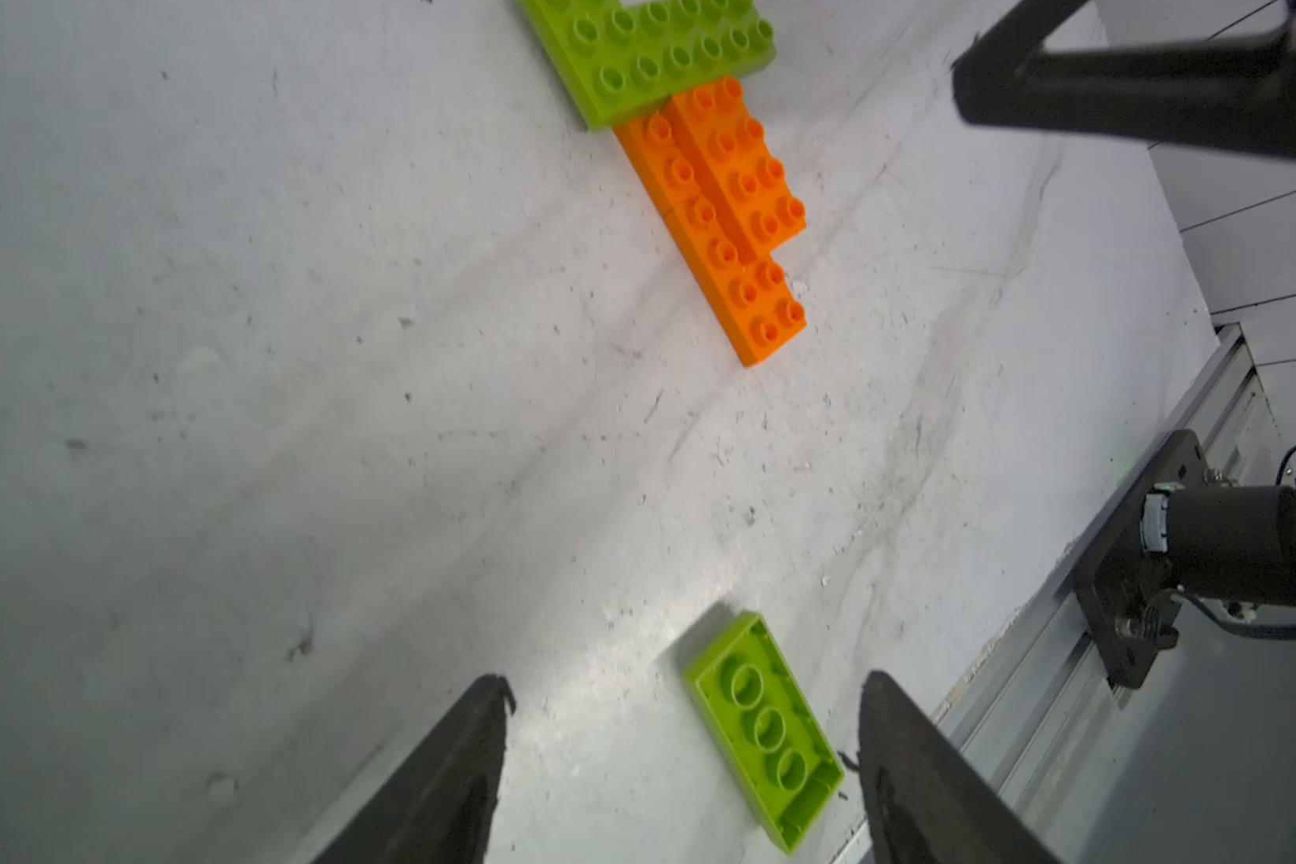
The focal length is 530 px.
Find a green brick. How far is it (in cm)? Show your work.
Position in the image: (743, 689)
Endpoints: (716, 639), (814, 820)
Size in the image = √((814 − 716)² + (820 − 639)²) = 206 px
True size ≈ 6.7 cm
Depth = focal length × true size / size in the image = 530 × 6.7 / 206 = 17.2 cm
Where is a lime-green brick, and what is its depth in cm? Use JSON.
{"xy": [706, 33], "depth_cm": 19.7}
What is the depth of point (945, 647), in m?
0.241
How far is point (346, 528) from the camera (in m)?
0.138
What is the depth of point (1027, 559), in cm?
28.1
